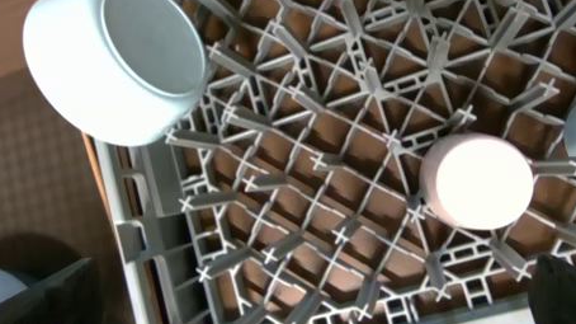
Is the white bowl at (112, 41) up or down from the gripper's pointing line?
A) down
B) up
B
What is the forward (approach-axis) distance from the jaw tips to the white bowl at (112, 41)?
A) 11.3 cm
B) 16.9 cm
B
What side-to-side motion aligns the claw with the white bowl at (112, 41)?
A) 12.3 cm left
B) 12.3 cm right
A
